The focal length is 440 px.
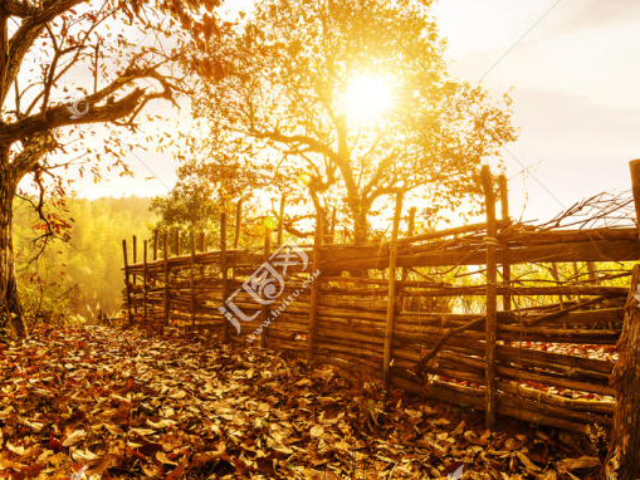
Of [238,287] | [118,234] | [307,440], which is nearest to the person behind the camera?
[307,440]

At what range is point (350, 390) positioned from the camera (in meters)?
4.79

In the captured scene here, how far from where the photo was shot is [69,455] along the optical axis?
8.67ft

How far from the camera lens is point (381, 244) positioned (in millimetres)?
5132

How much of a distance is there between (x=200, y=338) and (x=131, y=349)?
1626mm

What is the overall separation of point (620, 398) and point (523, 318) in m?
0.91

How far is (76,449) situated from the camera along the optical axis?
272cm

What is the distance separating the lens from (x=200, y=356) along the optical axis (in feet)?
21.5

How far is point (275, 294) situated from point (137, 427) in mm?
3673

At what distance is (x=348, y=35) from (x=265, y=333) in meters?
9.06

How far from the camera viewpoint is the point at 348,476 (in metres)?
2.99

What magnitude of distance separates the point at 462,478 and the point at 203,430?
6.56 ft

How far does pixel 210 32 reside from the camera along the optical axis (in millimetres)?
3477

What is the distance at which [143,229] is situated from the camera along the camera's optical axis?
5567cm

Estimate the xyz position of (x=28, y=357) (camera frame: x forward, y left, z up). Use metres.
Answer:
(4.90, 3.61, -1.46)

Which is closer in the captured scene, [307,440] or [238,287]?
[307,440]

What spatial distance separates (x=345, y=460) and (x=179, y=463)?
1.26 meters

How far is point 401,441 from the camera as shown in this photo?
369cm

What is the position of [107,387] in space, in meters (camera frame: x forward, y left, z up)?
(4.16, 2.20, -1.53)

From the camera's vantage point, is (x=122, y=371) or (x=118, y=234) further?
(x=118, y=234)

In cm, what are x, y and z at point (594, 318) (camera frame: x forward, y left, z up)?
(347, -199, -61)

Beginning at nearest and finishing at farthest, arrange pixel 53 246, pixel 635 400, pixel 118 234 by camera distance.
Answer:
pixel 635 400
pixel 53 246
pixel 118 234

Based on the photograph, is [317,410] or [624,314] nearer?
[624,314]
